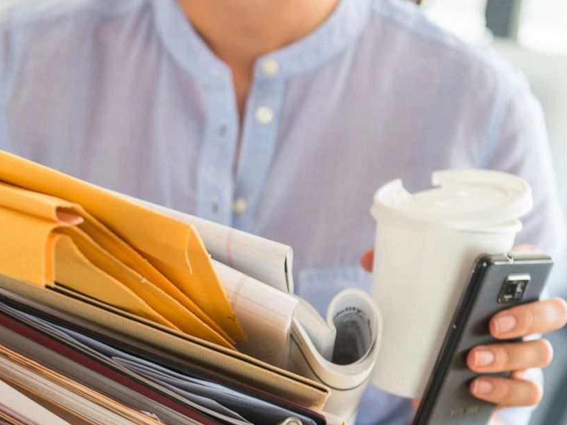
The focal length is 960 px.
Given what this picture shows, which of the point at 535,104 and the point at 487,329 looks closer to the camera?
the point at 487,329

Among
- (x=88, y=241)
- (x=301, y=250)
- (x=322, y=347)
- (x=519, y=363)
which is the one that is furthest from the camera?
(x=301, y=250)

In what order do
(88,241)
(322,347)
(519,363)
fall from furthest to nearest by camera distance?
(519,363), (322,347), (88,241)

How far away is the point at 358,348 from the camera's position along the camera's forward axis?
0.58m

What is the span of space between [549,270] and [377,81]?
18.5 inches

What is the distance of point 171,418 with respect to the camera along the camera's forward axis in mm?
445

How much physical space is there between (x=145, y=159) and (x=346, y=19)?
0.27 m

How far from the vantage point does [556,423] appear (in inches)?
65.5

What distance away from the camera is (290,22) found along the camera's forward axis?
40.5 inches

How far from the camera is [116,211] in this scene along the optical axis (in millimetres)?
388

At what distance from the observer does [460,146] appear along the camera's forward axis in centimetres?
102

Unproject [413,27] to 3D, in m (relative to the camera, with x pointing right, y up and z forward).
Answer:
(0.14, 0.21, 1.08)

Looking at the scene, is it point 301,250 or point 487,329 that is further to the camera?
point 301,250

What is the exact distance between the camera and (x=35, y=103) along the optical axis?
1008 mm

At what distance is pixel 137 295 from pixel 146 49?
66cm

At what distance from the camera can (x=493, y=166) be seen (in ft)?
3.38

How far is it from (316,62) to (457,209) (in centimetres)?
49

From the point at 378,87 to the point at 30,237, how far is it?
73 cm

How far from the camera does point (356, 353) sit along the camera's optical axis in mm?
586

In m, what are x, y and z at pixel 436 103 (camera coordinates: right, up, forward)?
(0.16, 0.12, 1.04)

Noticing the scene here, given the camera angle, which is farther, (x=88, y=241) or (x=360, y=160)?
(x=360, y=160)

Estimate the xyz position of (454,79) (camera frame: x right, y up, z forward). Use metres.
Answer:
(0.18, 0.14, 1.05)

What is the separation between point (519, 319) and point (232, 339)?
0.22 metres
